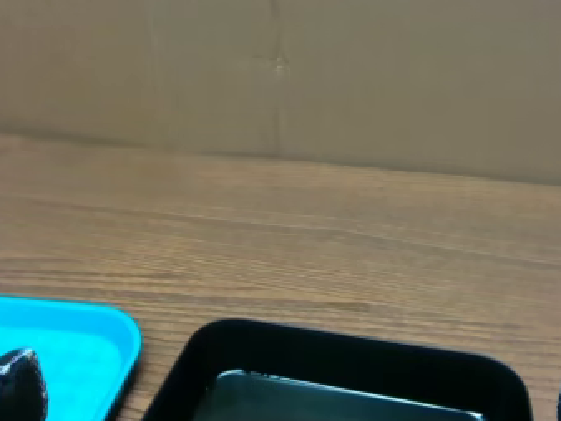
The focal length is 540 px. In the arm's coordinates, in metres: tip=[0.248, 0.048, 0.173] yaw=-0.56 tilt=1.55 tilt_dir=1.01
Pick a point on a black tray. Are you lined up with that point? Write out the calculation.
Black tray: pixel (276, 388)
Going straight down, the gripper lands: below the picture
Error right in the picture: about -0.014 m
Error up in the picture: about 0.172 m
Picture right, in the arm's axes = (cos(yaw), sin(yaw)) = (cos(-0.56), sin(-0.56)) = (0.847, -0.531)
Picture up, in the arm's axes = (-sin(yaw), cos(yaw)) = (0.531, 0.847)
Move = error right * picture right + error up * picture up = -0.014 * (0.847, -0.531) + 0.172 * (0.531, 0.847) = (0.079, 0.153) m
Target = tip + move = (0.248, 0.048) + (0.079, 0.153) = (0.327, 0.201) m
Distance to move = sqrt(0.079^2 + 0.153^2) = 0.172 m
Lined up (within 0.02 m)? 0.172 >= 0.02, so no
